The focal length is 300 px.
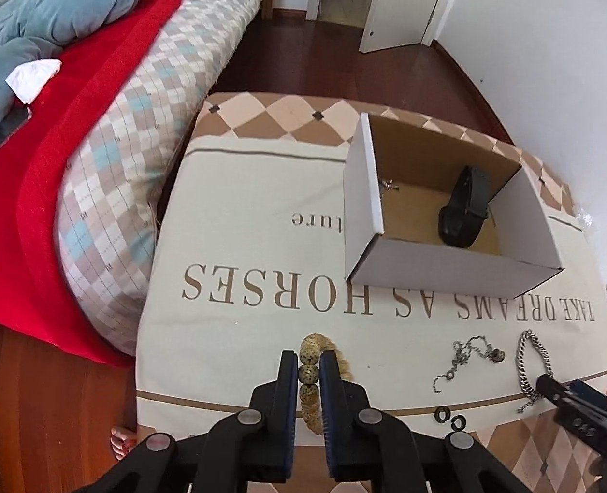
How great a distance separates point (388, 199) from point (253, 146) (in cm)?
14.3

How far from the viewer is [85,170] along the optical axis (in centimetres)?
22.3

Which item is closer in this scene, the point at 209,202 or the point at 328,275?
the point at 328,275

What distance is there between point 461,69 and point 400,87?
2.178 ft

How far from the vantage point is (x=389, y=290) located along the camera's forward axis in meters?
0.23

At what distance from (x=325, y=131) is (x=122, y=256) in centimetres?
24.5

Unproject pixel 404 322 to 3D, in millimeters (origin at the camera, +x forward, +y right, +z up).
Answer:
(215, 78, -57)

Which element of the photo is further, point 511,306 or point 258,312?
point 511,306

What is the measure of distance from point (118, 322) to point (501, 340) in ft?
1.28

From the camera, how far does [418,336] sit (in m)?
0.21

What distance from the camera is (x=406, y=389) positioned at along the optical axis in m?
0.19

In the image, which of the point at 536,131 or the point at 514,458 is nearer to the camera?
the point at 514,458

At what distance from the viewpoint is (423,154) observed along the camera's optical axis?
0.25m

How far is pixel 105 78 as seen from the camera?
0.889ft

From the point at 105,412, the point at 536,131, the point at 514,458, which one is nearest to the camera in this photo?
the point at 514,458

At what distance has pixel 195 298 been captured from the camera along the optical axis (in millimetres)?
204

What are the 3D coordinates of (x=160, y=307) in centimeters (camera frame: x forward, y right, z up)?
(19.7, -10.5, -4.2)

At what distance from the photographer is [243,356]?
18.8 cm

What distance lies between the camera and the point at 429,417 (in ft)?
0.59

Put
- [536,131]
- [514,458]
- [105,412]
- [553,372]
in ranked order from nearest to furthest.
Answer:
[514,458], [553,372], [105,412], [536,131]

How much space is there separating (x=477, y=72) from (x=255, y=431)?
1958 mm

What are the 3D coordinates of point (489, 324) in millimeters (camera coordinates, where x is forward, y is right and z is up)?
(223, 169, -66)

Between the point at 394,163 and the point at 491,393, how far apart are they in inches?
8.91
